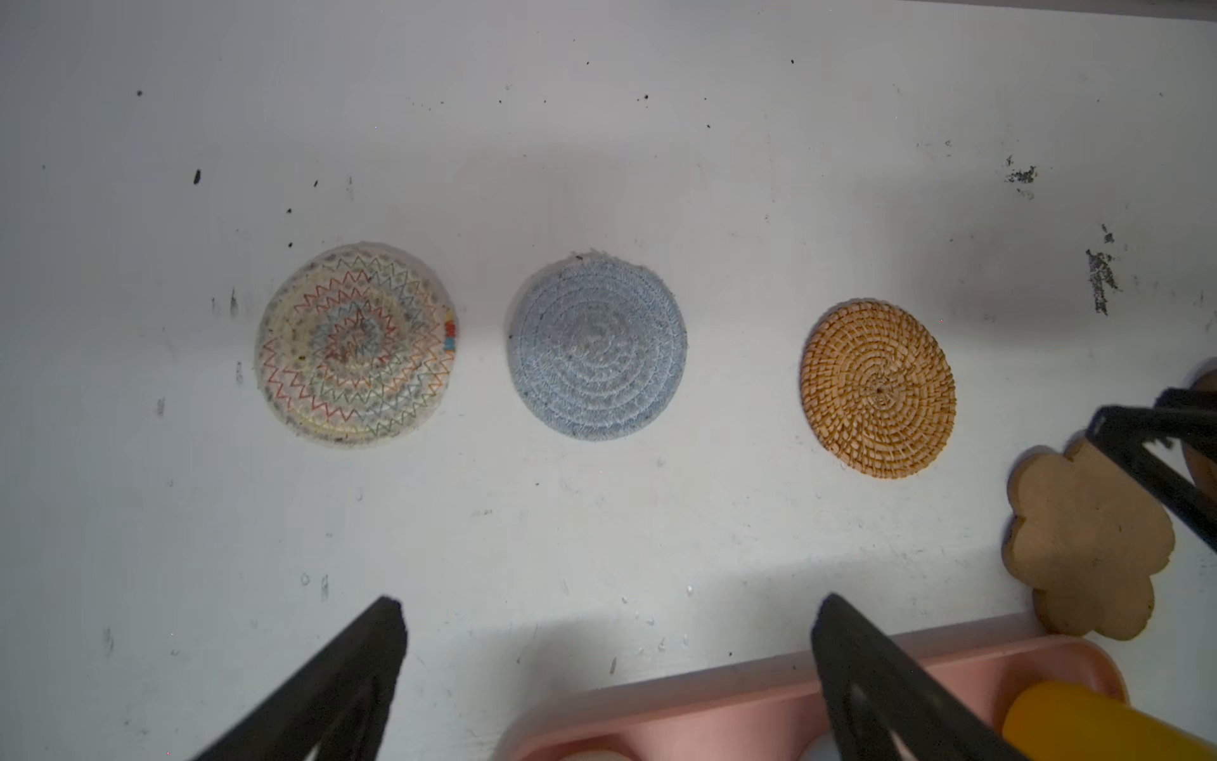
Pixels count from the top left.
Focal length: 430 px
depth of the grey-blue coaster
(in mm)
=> 255 mm
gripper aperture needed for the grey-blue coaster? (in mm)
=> 108 mm
